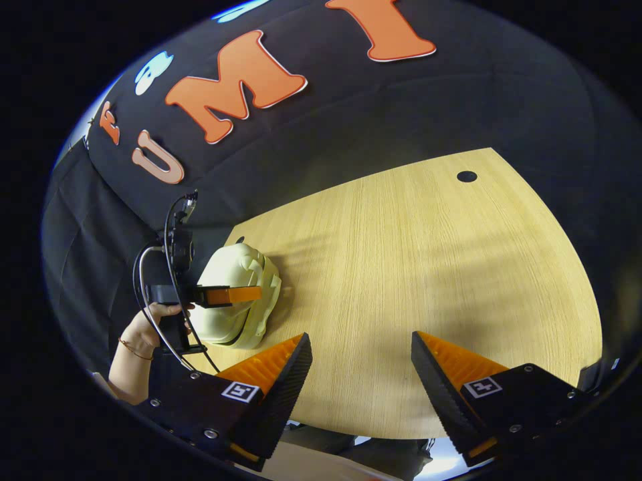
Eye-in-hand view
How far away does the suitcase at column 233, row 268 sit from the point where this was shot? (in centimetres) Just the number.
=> 46.8
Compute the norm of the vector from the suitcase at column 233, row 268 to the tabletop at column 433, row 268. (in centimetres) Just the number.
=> 43.4
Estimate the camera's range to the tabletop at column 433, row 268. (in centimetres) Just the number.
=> 37.7
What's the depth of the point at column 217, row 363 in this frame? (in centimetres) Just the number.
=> 49.9
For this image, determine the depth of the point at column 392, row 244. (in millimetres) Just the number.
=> 466
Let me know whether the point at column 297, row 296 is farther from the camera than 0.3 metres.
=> Yep.
